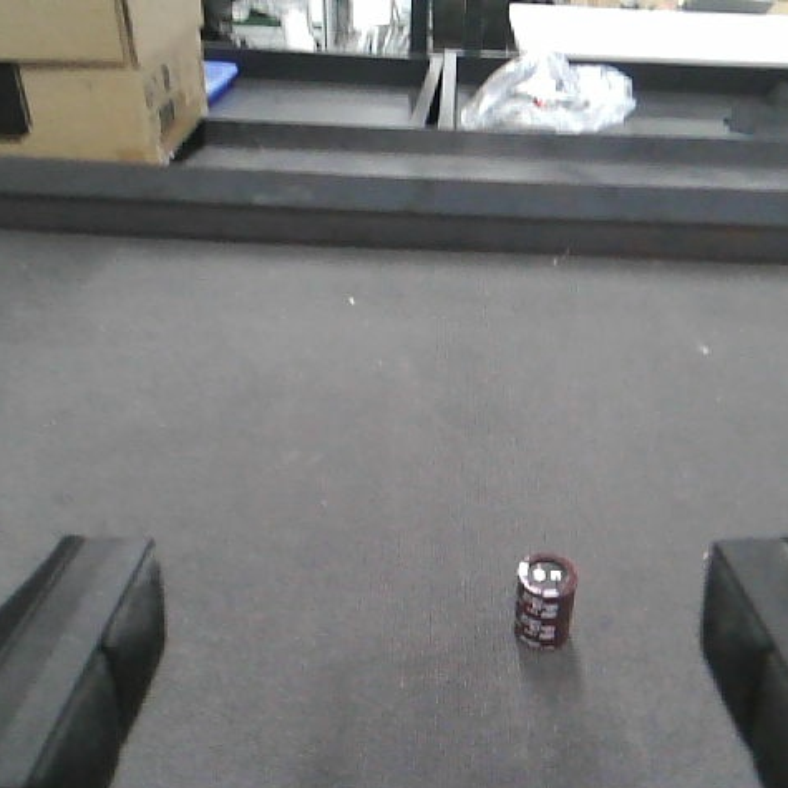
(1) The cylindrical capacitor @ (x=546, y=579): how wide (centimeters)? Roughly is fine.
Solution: 3 centimeters.
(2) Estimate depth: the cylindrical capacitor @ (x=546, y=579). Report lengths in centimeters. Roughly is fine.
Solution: 42 centimeters.
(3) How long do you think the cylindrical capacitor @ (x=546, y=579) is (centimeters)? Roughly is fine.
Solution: 5 centimeters.
